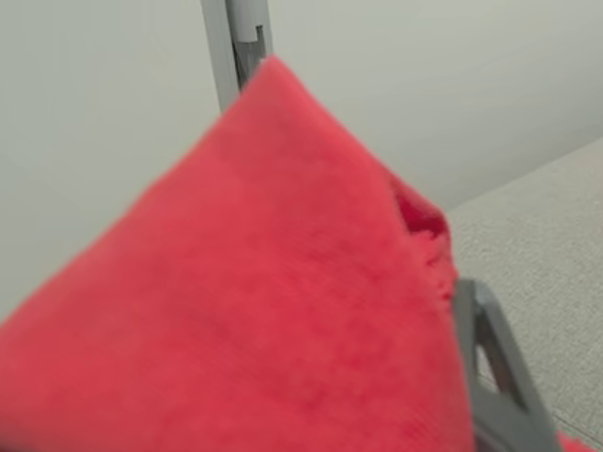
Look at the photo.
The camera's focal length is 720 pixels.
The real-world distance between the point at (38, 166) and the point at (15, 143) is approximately 2.9 cm.
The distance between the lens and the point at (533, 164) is 120.7 cm.
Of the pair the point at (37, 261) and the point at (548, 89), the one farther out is the point at (548, 89).
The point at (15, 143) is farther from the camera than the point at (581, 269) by 13.9 cm.
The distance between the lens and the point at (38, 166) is 69.3 cm.
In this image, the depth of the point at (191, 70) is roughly 75.8 cm.
